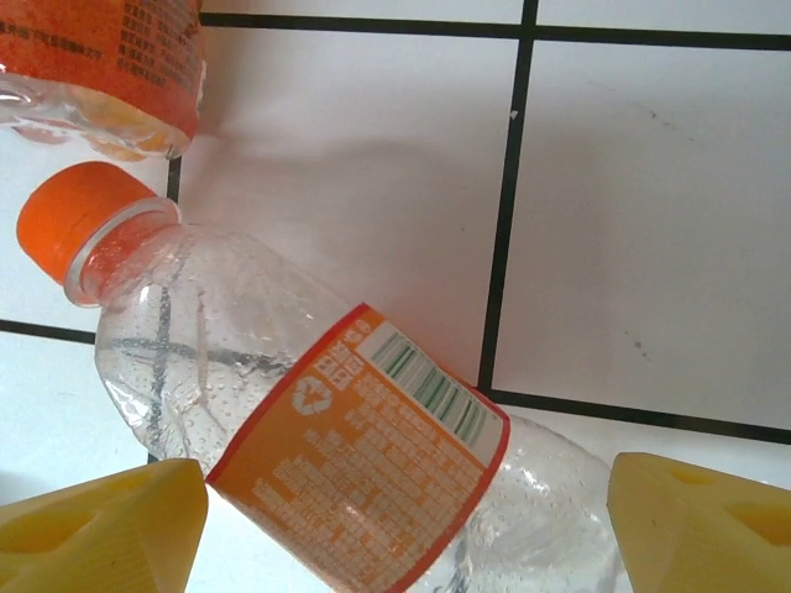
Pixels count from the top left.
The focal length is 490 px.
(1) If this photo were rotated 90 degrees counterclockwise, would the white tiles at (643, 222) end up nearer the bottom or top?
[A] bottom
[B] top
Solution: [B]
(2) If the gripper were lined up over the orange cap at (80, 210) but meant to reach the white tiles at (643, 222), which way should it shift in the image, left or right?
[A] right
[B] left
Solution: [A]
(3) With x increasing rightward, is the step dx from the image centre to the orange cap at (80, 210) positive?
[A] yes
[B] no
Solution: [B]
